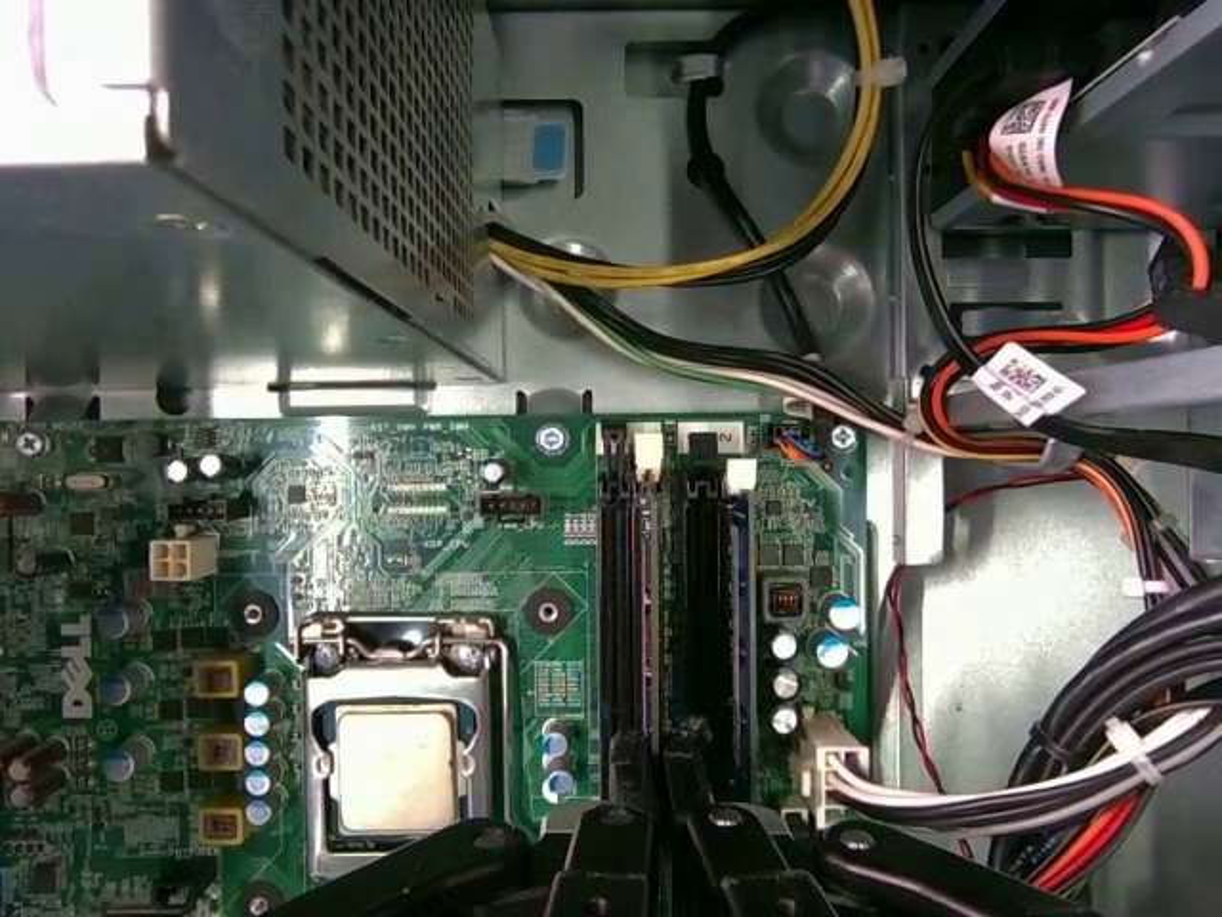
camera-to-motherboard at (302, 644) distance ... 18.7 cm
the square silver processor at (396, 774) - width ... 3.1 cm
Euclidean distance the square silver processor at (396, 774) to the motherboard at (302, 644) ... 3.9 cm
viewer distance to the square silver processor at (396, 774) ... 18.5 cm
